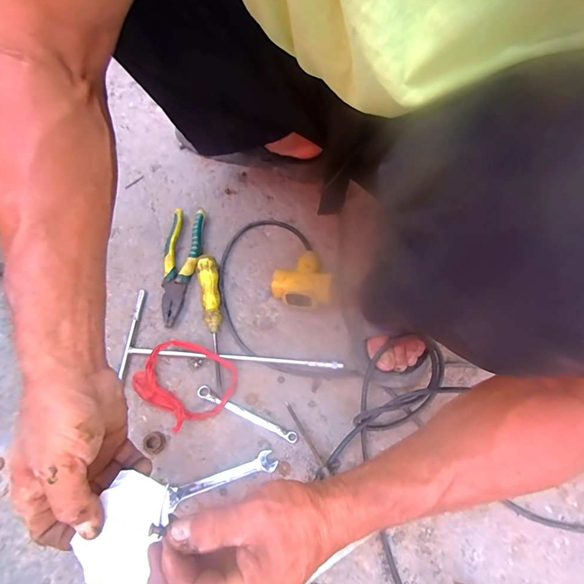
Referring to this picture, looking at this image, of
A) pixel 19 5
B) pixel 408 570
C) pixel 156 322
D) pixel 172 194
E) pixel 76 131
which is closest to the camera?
pixel 19 5

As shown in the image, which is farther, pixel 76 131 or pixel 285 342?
pixel 285 342

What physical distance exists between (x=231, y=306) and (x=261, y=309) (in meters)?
0.044

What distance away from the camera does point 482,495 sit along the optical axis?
0.266 meters

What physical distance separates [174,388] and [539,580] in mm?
480

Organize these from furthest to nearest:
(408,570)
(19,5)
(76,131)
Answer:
(408,570) > (76,131) > (19,5)

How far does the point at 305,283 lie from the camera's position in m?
0.489

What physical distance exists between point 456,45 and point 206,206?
0.484 meters

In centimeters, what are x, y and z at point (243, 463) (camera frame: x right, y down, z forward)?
(-5.8, 20.9, 43.2)

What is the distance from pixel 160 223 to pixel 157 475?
371 mm

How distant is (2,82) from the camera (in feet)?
0.798

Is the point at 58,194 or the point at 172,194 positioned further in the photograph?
the point at 172,194

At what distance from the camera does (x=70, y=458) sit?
0.234 meters

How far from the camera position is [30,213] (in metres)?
0.254

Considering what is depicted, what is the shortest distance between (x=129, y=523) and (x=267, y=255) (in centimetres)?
38.5

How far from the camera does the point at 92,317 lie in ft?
0.934

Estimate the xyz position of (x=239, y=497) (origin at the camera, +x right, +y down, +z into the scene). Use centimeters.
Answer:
(-6.1, 23.9, 41.2)

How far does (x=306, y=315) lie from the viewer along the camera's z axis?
0.530 m

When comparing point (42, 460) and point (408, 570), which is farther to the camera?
point (408, 570)

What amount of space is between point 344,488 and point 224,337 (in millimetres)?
274

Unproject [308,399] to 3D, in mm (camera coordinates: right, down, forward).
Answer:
(22, 144, 474)

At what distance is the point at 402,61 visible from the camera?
0.190 m

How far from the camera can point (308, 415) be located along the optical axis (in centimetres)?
46.4
